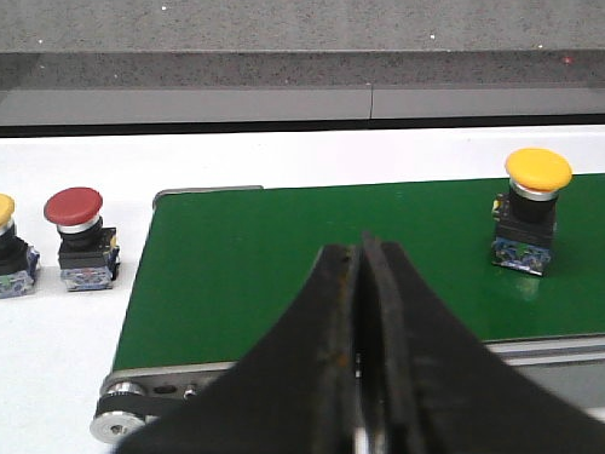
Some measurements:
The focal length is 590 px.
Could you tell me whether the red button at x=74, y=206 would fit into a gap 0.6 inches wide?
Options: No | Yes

No

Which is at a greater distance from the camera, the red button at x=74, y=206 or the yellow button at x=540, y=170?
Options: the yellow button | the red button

the red button

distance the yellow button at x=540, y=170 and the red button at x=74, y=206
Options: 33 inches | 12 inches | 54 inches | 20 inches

12 inches

